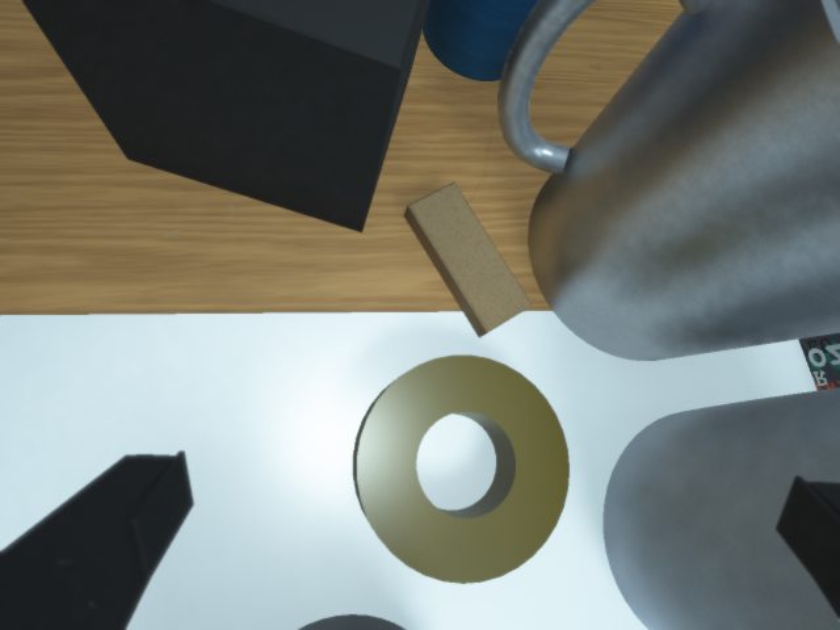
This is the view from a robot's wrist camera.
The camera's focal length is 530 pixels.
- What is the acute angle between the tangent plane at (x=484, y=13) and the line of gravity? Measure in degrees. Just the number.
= 4
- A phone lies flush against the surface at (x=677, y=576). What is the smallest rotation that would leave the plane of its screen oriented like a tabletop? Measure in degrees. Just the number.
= 87
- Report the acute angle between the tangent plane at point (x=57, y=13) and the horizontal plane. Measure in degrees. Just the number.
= 90
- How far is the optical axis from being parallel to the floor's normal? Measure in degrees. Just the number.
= 17
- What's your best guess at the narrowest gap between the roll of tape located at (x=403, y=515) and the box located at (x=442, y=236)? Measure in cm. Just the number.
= 1.0
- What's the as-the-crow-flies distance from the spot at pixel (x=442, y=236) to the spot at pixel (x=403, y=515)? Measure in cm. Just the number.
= 9.4
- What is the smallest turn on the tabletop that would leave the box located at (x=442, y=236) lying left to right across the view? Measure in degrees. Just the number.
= 58
